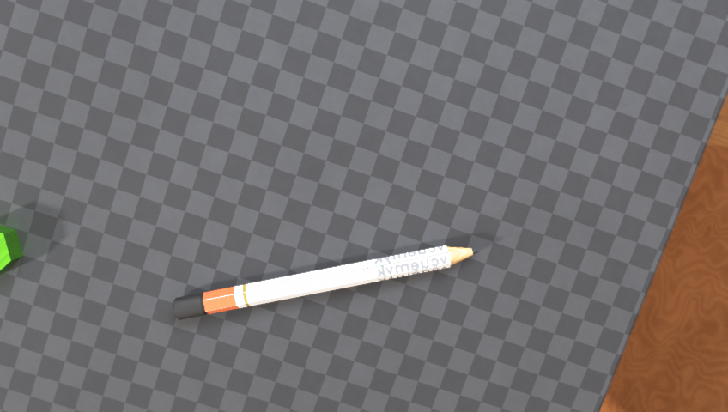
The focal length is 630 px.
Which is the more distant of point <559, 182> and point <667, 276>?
Point <667, 276>.

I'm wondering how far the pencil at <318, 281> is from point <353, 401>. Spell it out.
Fifty-eight millimetres.

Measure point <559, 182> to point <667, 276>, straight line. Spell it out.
Five hundred nine millimetres.

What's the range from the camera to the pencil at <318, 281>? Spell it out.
Two hundred sixty millimetres.

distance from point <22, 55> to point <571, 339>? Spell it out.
Two hundred fifty-eight millimetres.

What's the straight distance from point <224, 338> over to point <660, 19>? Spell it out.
Two hundred twenty-six millimetres.

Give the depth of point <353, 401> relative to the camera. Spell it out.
Two hundred seventy-six millimetres.

